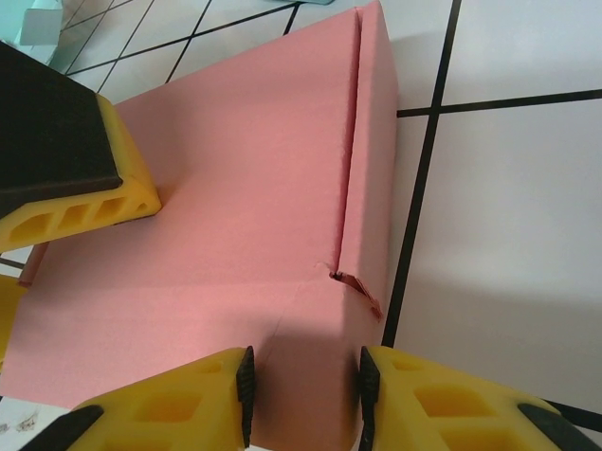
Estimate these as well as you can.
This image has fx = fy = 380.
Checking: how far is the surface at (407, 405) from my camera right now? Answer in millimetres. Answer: 62 mm.
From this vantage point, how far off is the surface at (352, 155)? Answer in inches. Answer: 4.2 in.
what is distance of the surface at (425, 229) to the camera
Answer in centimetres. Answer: 12.9 cm.
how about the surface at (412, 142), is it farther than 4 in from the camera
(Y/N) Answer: Y.
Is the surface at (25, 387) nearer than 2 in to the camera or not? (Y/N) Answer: N.
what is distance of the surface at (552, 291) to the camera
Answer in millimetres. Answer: 103 mm.
